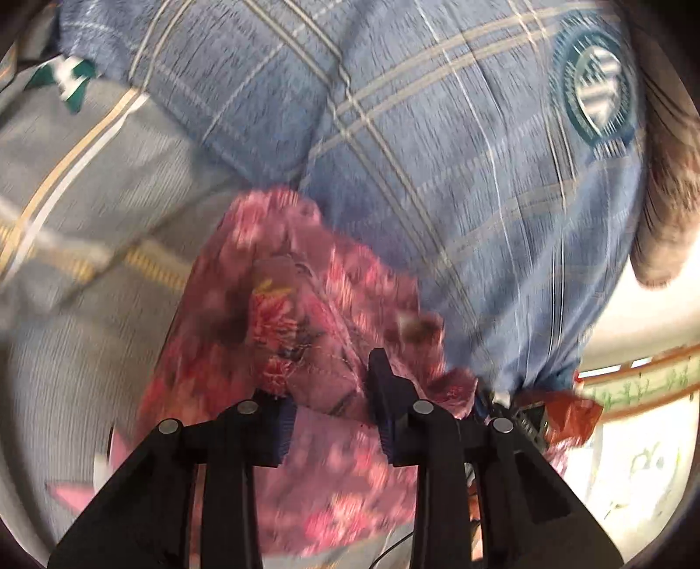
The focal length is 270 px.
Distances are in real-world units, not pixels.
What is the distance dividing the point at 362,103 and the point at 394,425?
0.520 ft

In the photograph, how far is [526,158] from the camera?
5.91 inches

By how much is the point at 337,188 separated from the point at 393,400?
14.1 centimetres

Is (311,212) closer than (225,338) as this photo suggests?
No

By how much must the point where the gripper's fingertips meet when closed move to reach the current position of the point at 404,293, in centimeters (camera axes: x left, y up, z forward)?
(-5.4, 2.9, 9.1)

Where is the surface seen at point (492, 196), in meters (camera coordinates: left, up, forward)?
(-0.121, 0.071, 0.179)

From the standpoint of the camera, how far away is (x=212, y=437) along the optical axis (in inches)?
2.46

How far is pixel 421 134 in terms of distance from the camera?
14.4 centimetres

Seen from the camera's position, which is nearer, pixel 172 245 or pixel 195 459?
pixel 195 459

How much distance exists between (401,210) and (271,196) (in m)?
0.094

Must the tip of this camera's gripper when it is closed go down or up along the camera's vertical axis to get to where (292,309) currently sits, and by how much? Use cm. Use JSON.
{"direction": "up", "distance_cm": 2.6}

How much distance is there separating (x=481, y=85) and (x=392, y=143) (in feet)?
0.240

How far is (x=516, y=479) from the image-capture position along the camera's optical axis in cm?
4.3

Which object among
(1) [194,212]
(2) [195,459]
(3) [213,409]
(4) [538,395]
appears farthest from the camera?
(4) [538,395]

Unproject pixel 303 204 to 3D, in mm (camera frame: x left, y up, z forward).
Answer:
(23, 52, 164)

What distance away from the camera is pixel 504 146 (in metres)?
0.146

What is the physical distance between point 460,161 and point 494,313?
0.214 m

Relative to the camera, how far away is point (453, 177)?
16.8 centimetres

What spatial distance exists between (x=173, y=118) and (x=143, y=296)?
11.5cm

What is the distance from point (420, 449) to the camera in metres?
0.063

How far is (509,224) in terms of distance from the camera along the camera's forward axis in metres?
0.198

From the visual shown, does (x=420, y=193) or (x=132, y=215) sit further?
(x=420, y=193)

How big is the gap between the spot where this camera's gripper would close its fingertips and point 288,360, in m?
0.047

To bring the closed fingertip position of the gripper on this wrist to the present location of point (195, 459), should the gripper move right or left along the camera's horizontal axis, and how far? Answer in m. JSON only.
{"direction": "left", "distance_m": 0.044}

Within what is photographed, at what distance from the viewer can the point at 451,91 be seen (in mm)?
120

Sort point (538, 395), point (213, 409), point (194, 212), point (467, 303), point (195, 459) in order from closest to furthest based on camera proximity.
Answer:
1. point (195, 459)
2. point (213, 409)
3. point (194, 212)
4. point (467, 303)
5. point (538, 395)

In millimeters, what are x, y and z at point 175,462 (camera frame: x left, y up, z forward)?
(45, -48, 52)
